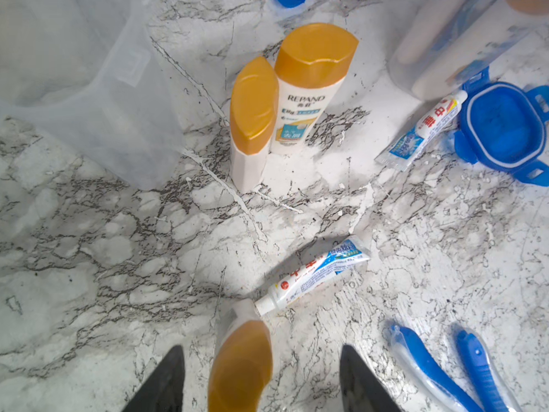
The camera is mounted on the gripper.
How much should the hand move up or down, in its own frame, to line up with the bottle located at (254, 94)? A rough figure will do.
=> 7 centimeters up
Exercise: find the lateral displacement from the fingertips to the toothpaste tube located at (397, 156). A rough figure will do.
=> 13 centimeters right
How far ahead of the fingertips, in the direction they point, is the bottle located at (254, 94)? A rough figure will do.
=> ~8 centimeters
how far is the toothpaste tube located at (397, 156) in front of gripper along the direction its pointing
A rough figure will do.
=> ~17 centimeters
